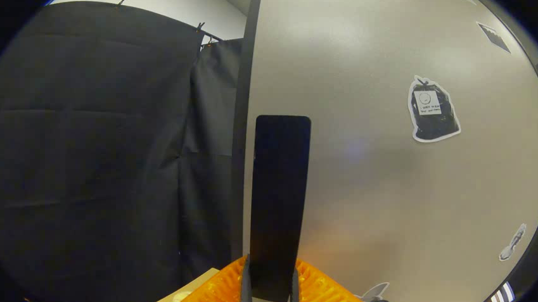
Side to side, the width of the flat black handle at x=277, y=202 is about 3.1cm.
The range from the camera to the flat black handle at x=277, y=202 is 11.8cm.
